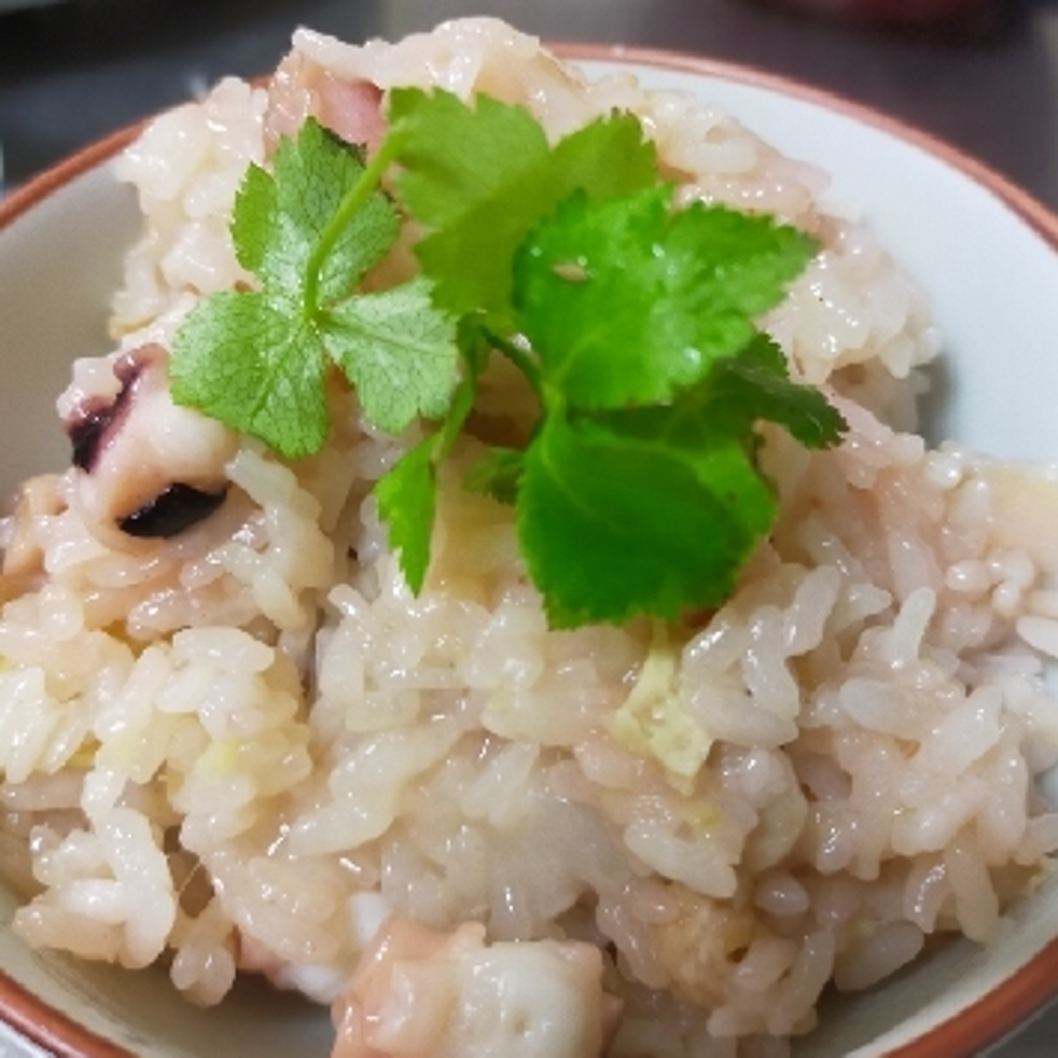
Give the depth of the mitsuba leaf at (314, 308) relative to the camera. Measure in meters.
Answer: 0.209 meters
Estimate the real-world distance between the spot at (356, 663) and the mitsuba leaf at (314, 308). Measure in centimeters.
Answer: 3.1 centimeters
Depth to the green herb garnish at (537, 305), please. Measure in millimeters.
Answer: 193 millimeters
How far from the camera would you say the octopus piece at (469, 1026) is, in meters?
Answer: 0.190 meters
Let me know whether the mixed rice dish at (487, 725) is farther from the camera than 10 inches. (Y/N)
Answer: N
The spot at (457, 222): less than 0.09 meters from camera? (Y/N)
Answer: N
